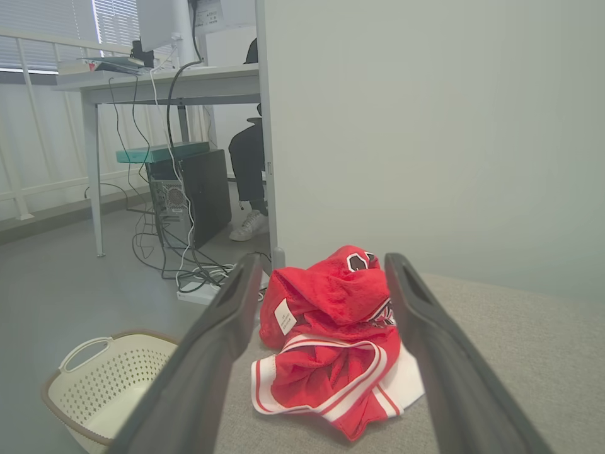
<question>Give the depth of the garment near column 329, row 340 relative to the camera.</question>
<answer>30.6 centimeters</answer>
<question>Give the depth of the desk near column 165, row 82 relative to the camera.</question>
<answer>108.1 centimeters</answer>
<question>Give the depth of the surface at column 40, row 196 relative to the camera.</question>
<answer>227.9 centimeters</answer>
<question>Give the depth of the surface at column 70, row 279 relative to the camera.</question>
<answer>157.0 centimeters</answer>
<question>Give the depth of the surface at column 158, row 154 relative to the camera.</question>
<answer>144.8 centimeters</answer>
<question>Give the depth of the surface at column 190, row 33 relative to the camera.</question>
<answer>108.6 centimeters</answer>
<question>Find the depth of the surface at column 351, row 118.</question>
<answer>78.7 centimeters</answer>
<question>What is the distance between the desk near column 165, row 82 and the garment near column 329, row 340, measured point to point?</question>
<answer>109.1 centimeters</answer>
